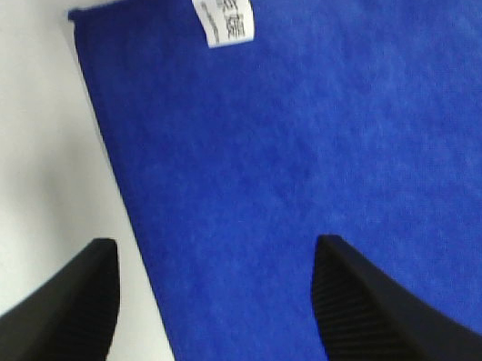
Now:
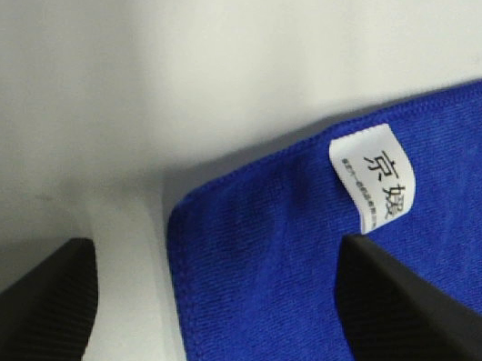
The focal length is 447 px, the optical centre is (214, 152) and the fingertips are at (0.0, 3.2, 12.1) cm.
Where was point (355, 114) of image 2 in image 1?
out of view
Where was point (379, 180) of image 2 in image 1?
[223, 11]
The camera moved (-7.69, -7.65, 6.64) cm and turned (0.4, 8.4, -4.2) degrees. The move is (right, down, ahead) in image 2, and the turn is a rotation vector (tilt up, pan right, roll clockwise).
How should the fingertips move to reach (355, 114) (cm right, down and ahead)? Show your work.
Same point in image 1: out of view, so can't triangulate
Depth by eye ≈ 15.4 cm
Right of the camera = (x − centre x) × depth ÷ focal length = (355 − 214) × 15.4 ÷ 447 = 4.9 cm
Down from the camera = (y − centre y) × depth ÷ focal length = (114 − 152) × 15.4 ÷ 447 = -1.3 cm
Offset = (right, down, depth) − fingertips = (4.9, -1.3, 15.4) − (0.0, 3.2, 12.1) = (4.9, -4.5, 3.3) cm
If I closed now, would that point be between the fingertips? no
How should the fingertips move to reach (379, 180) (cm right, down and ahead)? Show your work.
Same point in image 1: (223, 11)
Lens distortion: small
With the camera's turn undone = (223, 11) rotated by (-0.4, -8.4, 4.2) degrees = (168, 12)
Parallax in x = 168 − 379 = -211 px
Pixels from centre = 168 − 214 = -46 px
Depth = (focal length × move right − pixels from centre × move ahead) ÷ parallax = (447 × (-7.69) − (-46) × 6.64) ÷ (-211) = (-3437.43 − (-305.44)) ÷ (-211) = -3131.99 ÷ (-211) = 14.8 cm
Right of the camera = (x − centre x) × depth ÷ focal length = (379 − 214) × 14.8 ÷ 447 = 5.5 cm
Down from the camera = (y − centre y) × depth ÷ focal length = (180 − 152) × 14.8 ÷ 447 = 0.9 cm
Offset = (right, down, depth) − fingertips = (5.5, 0.9, 14.8) − (0.0, 3.2, 12.1) = (5.5, -2.3, 2.7) cm
If I closed now, would that point be between the fingertips? no
